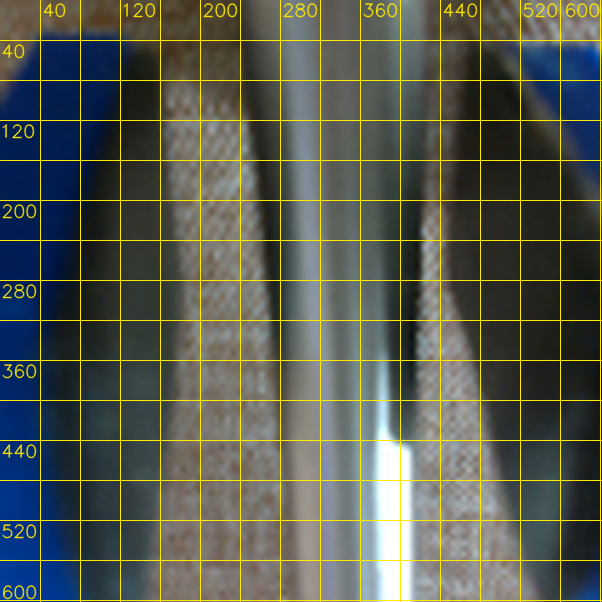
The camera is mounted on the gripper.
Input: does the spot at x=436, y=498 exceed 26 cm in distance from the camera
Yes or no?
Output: yes
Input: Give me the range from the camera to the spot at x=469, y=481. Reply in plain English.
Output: The estimated depth of the spot at x=469, y=481 from the camera is 43.8 cm.
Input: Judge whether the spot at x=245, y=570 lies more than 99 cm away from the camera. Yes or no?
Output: no
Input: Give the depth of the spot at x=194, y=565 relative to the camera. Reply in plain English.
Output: The distance from the camera to the spot at x=194, y=565 comes out to 47.7 cm.
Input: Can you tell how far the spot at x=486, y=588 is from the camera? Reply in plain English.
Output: In this image, the depth of the spot at x=486, y=588 is roughly 46.4 cm.
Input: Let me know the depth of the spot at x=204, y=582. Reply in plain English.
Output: The distance from the camera to the spot at x=204, y=582 comes out to 48.1 cm.
